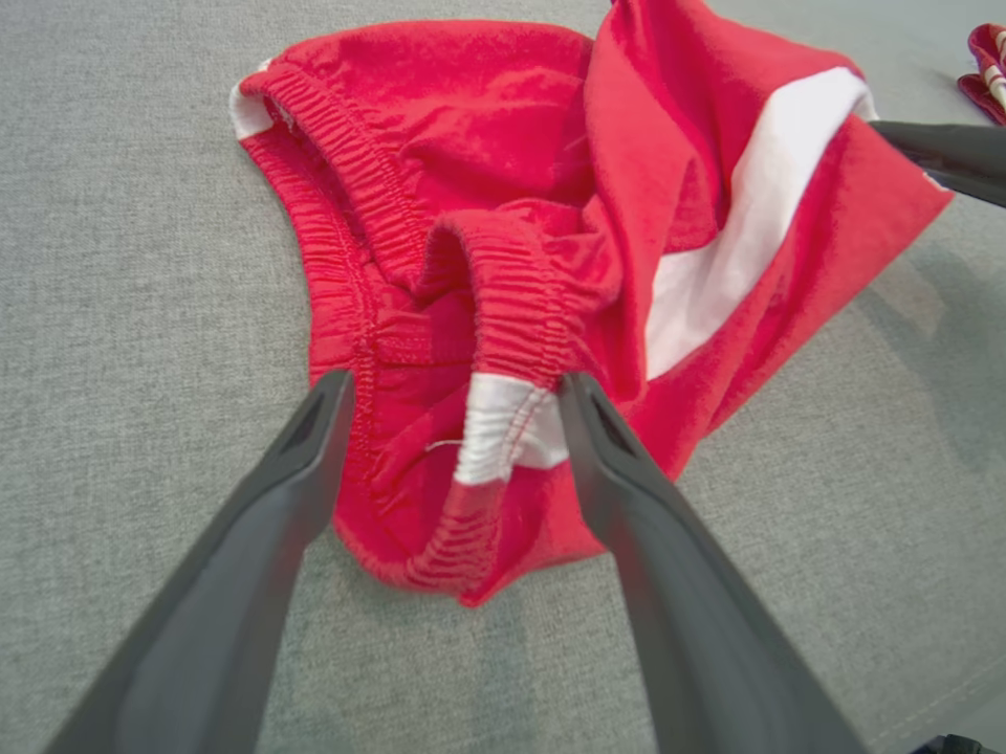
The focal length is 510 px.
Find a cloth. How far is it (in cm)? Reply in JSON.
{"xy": [518, 158], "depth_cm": 17.7}
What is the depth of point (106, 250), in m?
0.153
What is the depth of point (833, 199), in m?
0.143
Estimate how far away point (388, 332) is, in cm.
14.3
